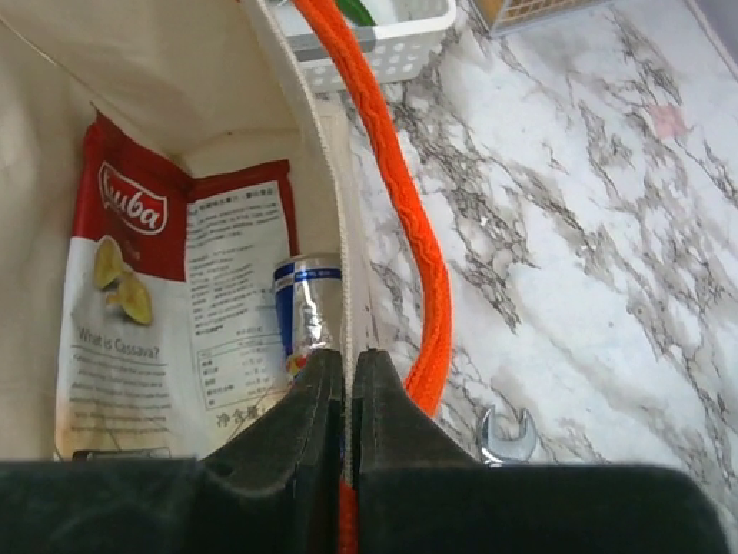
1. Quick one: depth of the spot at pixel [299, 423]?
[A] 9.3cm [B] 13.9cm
A
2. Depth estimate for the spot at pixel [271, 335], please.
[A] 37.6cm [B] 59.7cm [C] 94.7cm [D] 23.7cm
A
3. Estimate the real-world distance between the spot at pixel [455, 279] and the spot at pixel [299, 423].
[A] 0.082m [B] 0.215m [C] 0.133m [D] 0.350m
D
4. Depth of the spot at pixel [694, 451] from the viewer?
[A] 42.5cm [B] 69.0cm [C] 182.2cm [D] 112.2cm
A
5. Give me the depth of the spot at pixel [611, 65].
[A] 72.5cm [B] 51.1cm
B
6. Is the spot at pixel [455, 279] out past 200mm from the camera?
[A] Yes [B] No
A
